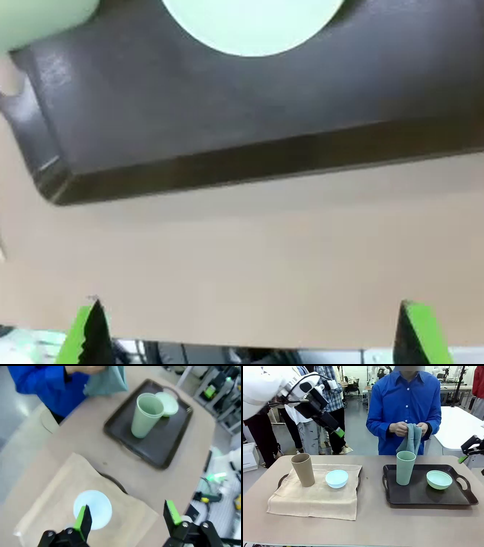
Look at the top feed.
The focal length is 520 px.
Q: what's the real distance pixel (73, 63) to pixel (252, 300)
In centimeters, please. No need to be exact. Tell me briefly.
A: The Euclidean distance from pixel (73, 63) to pixel (252, 300) measures 24 centimeters.
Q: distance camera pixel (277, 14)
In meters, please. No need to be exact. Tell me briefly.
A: The range from the camera to pixel (277, 14) is 0.27 meters.
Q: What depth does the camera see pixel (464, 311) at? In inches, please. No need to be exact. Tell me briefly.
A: The estimated depth of pixel (464, 311) from the camera is 14 inches.
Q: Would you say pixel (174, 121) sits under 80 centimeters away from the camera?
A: yes
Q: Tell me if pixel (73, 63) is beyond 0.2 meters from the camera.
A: yes
